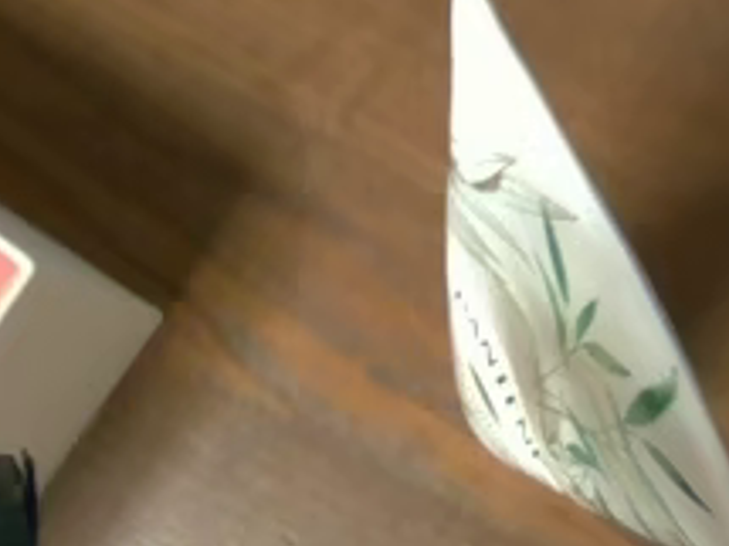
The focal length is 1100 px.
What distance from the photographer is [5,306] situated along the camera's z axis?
0.251 m

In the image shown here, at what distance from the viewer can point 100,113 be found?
355 mm

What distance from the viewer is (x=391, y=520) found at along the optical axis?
12.66 inches

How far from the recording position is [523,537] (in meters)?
0.315

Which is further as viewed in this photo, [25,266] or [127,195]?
[127,195]

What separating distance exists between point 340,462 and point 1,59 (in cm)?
16.8

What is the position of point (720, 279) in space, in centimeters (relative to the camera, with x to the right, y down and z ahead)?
(10.6, 0.2, 31.9)

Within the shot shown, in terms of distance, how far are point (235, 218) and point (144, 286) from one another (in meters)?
0.034

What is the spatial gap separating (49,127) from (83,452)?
0.101 m

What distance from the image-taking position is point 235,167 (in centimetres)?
34.6

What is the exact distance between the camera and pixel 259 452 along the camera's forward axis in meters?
0.330

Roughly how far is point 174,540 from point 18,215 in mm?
109

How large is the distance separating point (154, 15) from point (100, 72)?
0.99 inches

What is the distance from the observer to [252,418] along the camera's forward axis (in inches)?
13.08

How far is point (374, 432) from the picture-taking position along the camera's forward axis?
326mm

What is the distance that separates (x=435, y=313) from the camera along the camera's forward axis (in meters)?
0.329

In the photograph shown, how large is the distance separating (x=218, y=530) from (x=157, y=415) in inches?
1.48

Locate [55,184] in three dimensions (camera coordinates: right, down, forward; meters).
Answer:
(-0.094, -0.028, 0.353)

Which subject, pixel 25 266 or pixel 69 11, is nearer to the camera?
pixel 25 266

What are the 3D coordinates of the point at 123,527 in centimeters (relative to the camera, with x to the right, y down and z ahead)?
(-6.6, 7.1, 33.2)
